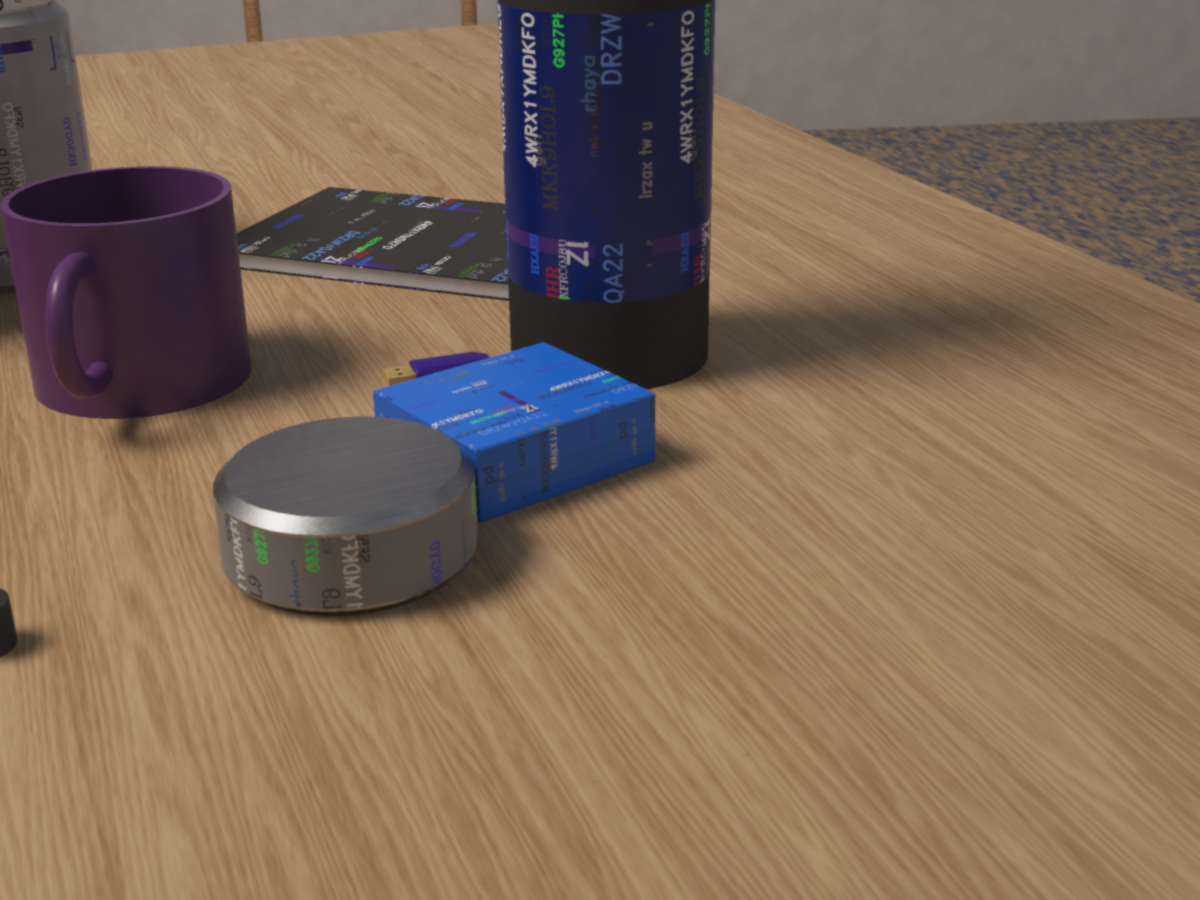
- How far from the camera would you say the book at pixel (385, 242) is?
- About 81.3 centimeters.
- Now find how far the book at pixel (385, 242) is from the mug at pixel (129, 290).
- About 22.3 centimeters.
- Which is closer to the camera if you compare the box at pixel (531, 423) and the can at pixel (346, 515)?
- The can.
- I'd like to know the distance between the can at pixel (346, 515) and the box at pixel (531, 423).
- About 9.8 centimeters.
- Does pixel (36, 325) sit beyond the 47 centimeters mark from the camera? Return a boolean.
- True
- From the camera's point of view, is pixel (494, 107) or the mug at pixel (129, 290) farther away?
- Pixel (494, 107).
